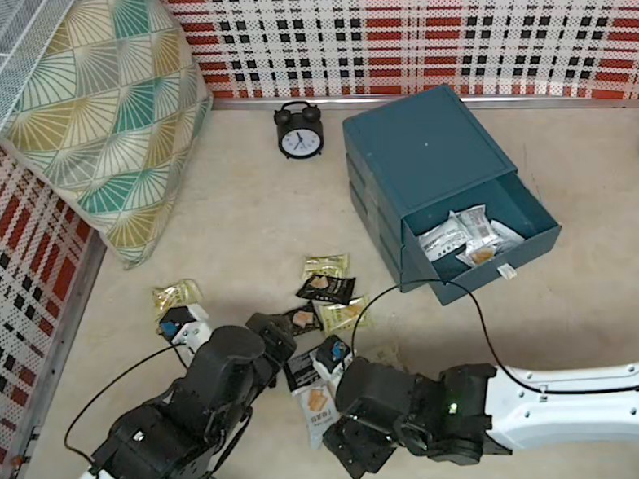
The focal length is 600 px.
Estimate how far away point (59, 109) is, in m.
0.80
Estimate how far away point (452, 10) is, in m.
1.13
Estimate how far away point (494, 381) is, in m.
0.56
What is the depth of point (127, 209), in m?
0.94
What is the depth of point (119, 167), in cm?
90.4
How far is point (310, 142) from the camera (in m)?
1.13
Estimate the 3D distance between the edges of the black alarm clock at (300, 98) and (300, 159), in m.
0.12
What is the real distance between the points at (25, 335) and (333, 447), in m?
0.54
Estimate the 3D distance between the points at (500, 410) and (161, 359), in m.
0.39
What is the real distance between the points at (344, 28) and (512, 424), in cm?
83.3
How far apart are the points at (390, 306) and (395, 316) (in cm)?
1.8
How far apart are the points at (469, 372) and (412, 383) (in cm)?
6.1
